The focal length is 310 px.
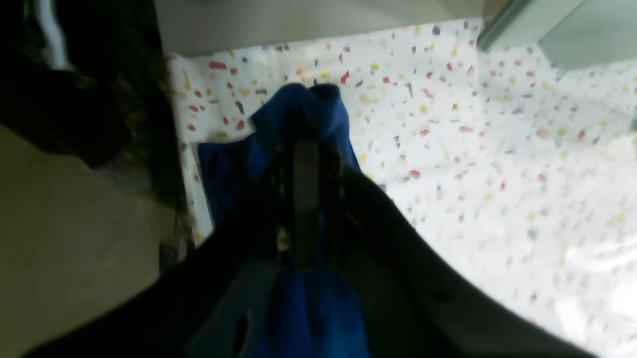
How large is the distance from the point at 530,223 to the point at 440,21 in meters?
0.288

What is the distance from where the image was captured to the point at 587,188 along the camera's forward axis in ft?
1.238

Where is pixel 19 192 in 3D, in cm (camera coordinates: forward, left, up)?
(97.6, 97.4, -4.3)

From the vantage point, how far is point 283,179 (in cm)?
9.5

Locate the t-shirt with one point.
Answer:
[313, 314]

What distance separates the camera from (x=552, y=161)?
38.4 cm

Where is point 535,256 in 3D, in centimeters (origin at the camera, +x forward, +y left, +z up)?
(34.4, -24.1, -8.6)

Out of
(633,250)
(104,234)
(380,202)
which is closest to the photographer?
(380,202)

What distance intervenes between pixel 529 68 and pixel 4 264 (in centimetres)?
140.1

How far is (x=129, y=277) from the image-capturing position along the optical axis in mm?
943

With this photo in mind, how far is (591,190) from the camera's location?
0.377 metres

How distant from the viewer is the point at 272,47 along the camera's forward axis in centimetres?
38.9

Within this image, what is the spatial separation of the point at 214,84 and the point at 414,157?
0.251 meters

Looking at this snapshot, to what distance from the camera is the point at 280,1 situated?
16.25 inches

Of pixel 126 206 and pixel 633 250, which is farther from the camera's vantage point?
pixel 126 206

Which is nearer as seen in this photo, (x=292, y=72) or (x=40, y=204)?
(x=292, y=72)

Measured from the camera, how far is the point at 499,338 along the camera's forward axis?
48 mm

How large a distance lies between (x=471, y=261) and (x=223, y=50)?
1.240 feet
